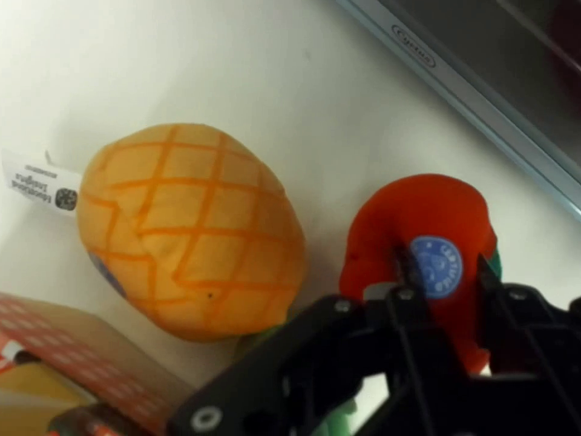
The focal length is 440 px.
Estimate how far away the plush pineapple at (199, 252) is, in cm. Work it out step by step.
Real size ≈ 9.0 cm
Edges: (144, 129), (236, 335)
Apparent size = sqrt((236 - 144)^2 + (335 - 129)^2) = 226 px
Distance = focal length * real size / apparent size = 440 * 9.0 / 226 = 17.5 cm
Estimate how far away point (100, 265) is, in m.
0.170
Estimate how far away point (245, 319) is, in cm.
17.4
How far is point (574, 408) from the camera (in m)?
0.078
